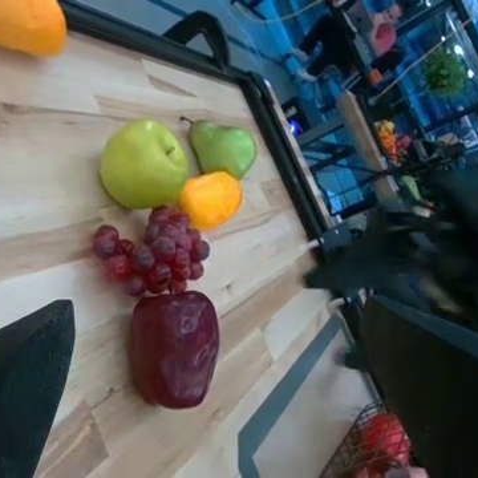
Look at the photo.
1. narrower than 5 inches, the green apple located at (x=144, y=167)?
yes
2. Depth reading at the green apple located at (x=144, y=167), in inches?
14.0 inches
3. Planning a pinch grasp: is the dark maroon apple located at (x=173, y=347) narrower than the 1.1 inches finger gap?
no
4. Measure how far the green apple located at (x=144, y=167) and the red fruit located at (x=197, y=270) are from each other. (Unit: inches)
3.8 inches
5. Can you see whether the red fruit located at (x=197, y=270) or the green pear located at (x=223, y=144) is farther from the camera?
the green pear
